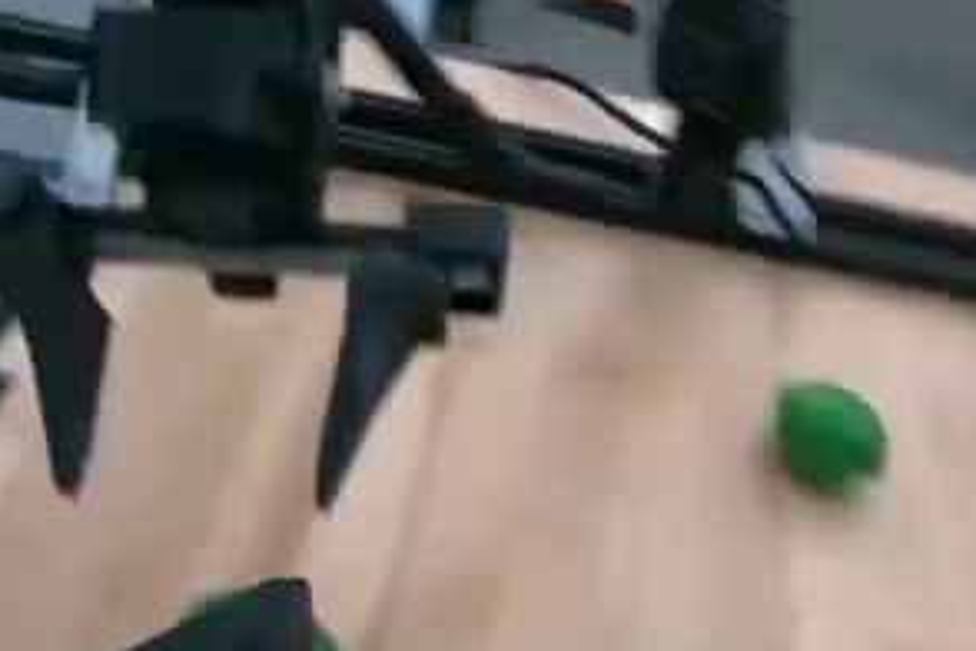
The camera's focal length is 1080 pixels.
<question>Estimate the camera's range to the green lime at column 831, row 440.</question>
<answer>about 55.7 centimeters</answer>
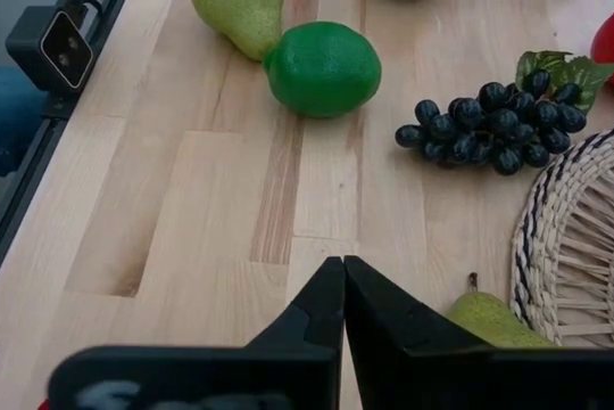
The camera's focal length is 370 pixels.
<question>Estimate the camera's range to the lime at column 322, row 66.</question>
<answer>about 24.9 centimeters</answer>
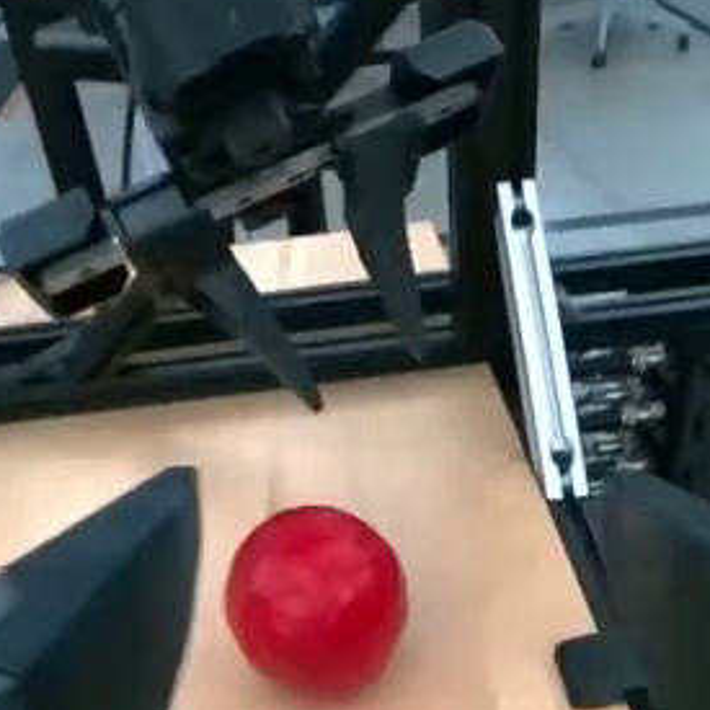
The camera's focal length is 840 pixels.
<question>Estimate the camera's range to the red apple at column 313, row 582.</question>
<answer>about 28.3 centimeters</answer>
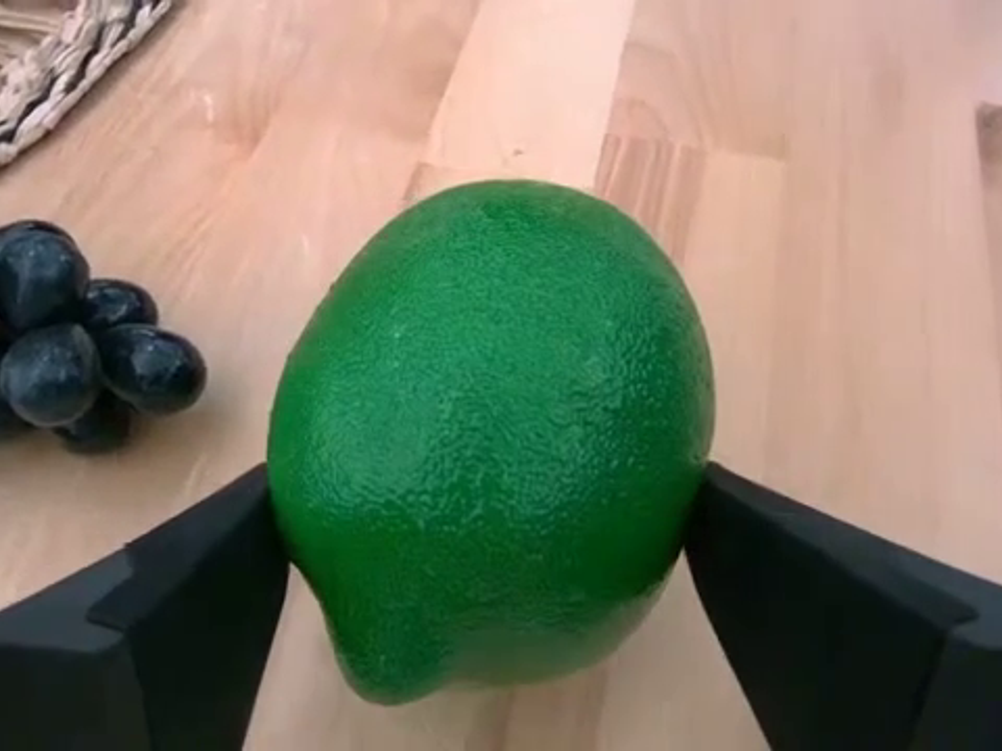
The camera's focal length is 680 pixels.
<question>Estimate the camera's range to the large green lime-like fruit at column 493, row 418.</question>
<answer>about 7.9 centimeters</answer>
